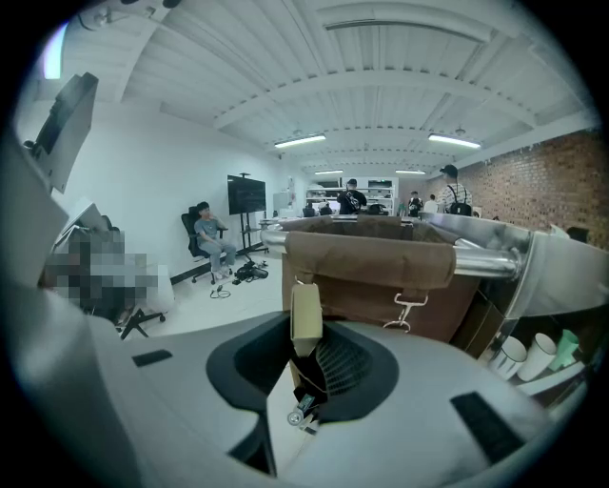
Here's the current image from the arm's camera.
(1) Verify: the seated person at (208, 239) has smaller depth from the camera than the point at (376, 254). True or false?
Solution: false
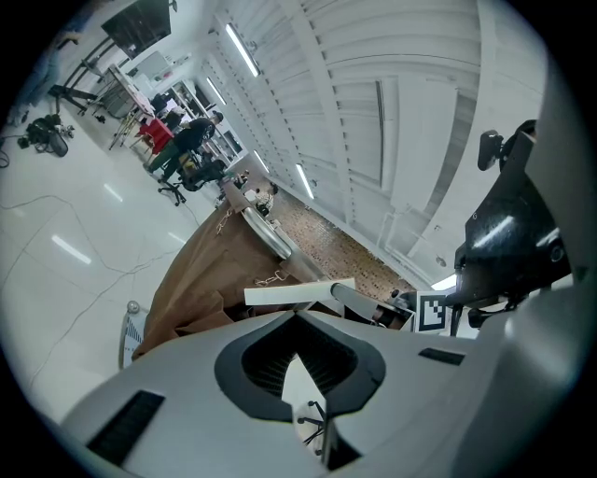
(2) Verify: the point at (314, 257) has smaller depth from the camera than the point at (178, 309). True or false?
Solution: false
